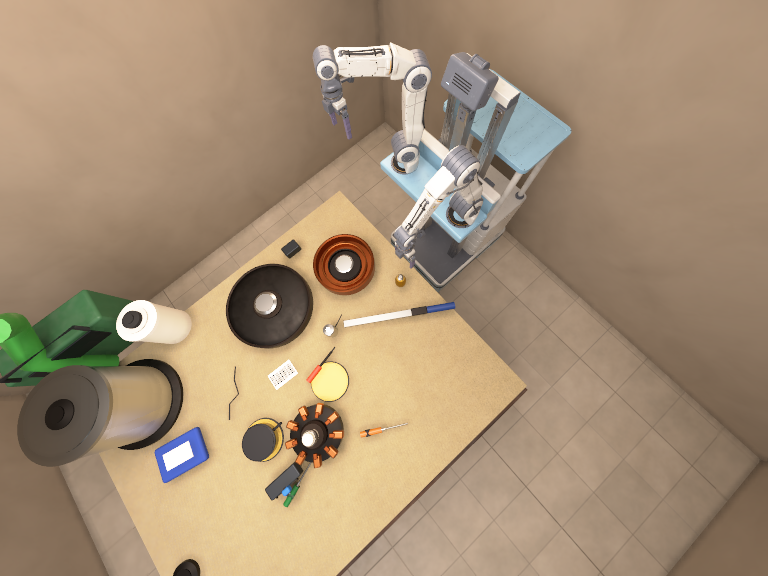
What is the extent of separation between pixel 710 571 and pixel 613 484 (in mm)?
524

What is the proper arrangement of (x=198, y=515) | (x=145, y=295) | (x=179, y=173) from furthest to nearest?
(x=145, y=295) > (x=179, y=173) > (x=198, y=515)

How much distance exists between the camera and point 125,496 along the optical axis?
52.74 inches

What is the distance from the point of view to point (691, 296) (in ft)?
4.894

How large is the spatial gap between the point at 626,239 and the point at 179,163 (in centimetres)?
258.9

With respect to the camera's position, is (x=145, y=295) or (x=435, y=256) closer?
(x=435, y=256)

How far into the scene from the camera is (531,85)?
1.410 meters

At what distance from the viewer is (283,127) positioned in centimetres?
203.1

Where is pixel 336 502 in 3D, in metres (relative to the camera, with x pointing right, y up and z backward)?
(-0.211, -0.952, -1.285)

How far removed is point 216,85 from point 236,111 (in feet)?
0.579

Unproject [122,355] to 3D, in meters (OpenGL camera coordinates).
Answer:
(-2.061, -0.532, -2.282)

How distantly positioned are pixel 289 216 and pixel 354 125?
959 mm

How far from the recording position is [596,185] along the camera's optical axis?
1493mm

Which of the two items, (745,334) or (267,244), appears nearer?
(745,334)

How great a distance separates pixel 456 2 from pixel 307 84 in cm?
99.2

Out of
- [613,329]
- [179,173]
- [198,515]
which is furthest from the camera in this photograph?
[613,329]

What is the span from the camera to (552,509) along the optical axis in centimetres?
186.2

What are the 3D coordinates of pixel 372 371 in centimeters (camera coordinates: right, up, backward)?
(-5.6, -41.0, -142.0)

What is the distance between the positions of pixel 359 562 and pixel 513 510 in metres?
1.042

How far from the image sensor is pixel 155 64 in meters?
1.335

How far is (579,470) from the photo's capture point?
1.908 metres

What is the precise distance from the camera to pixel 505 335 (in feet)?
7.073

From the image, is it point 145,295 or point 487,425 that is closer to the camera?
point 487,425
